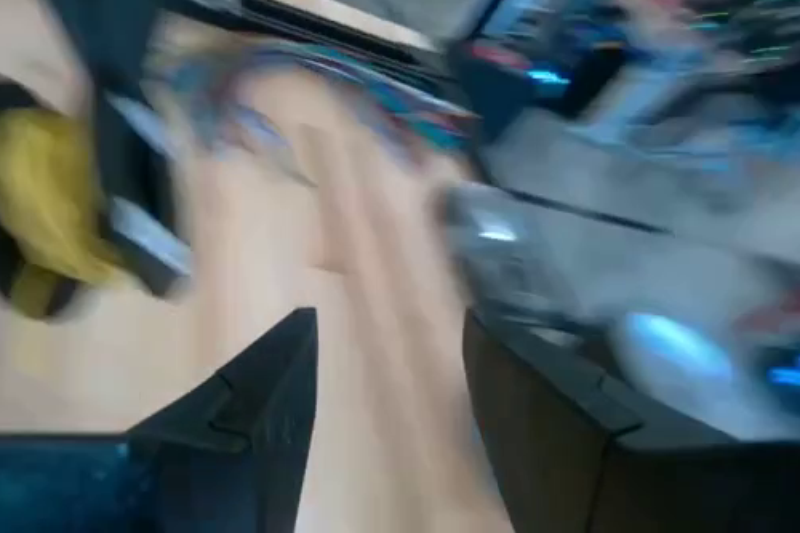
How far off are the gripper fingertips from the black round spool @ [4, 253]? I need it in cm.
9.3
